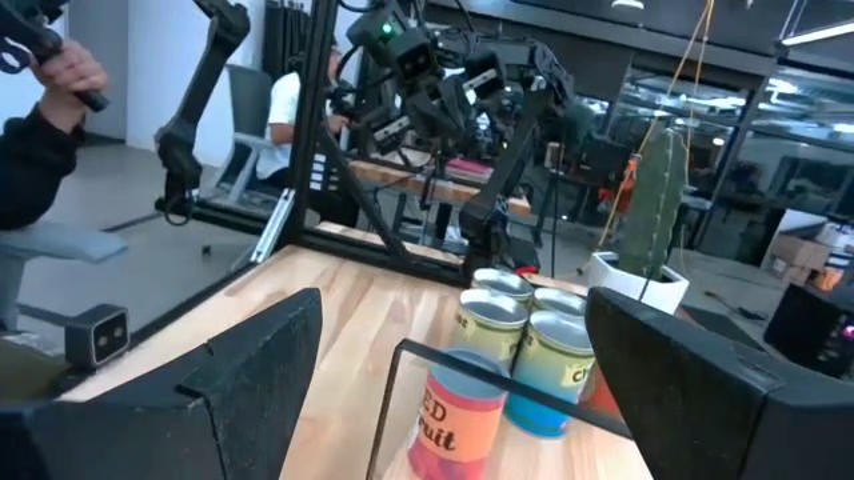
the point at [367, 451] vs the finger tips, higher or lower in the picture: Lower
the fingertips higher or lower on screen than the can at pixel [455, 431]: Higher
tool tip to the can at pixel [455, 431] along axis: 13.9 cm
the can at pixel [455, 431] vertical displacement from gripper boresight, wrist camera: Down by 17.5 cm
